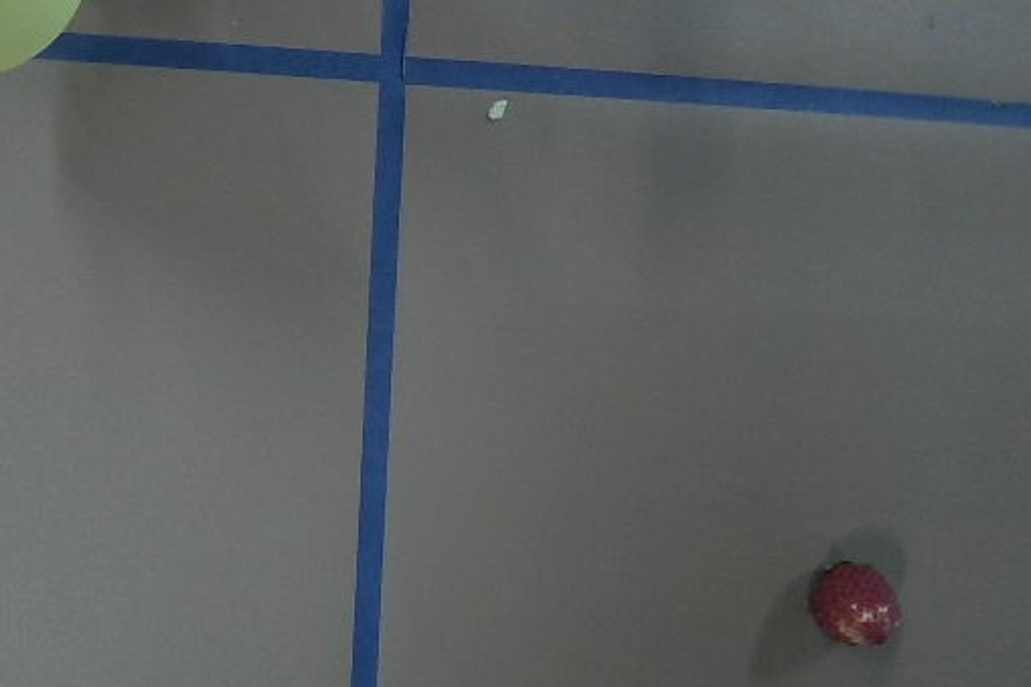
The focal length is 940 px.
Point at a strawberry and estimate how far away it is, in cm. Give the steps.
Position in the image: (855, 608)
Endpoints: (846, 643), (866, 567)
Size in pixels = sqrt((866 - 846)**2 + (643 - 567)**2) = 79 px
True size ~ 3.0 cm
Distance = focal length * true size / size in pixels = 940 * 3.0 / 79 = 35.7 cm
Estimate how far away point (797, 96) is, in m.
0.356
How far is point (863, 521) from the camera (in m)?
0.372
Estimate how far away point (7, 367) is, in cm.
33.6
